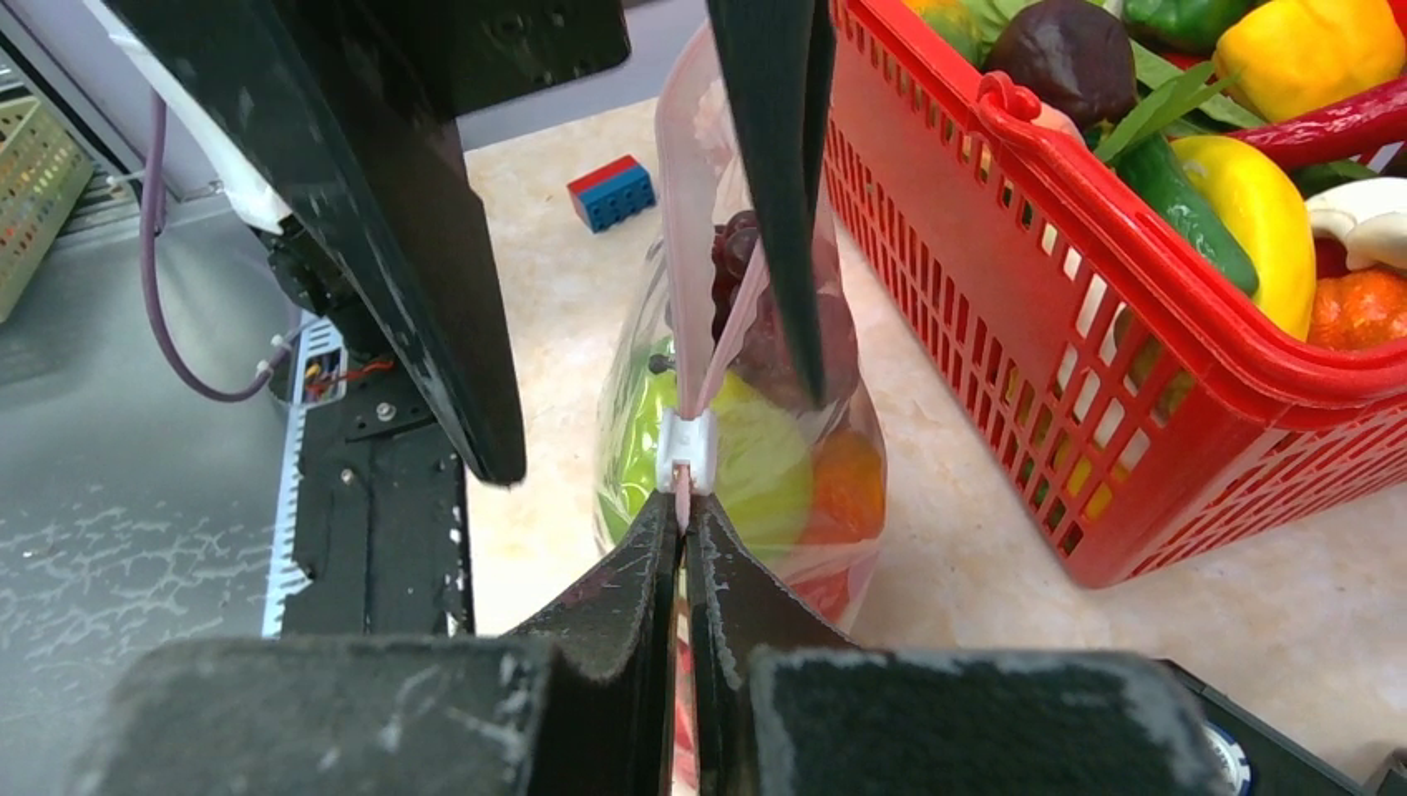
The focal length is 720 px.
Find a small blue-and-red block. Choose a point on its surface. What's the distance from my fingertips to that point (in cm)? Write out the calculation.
Where the fingertips would meet: at (684, 502), depth ≈ 14.9 cm
Small blue-and-red block: at (613, 191), depth ≈ 60.8 cm
Ahead = object depth - fingertip depth = 60.8 - 14.9 = 45.9 cm
Right of the fingertips ≈ -7.3 cm
Down from the fingertips ≈ -20.0 cm
Total distance = √(ahead² + right² + down²) = √(45.9² + (-7.3)² + (-20.0)²) = 50.6 cm
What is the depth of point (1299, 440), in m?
0.233
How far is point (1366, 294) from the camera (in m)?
0.297
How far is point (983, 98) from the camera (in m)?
0.259
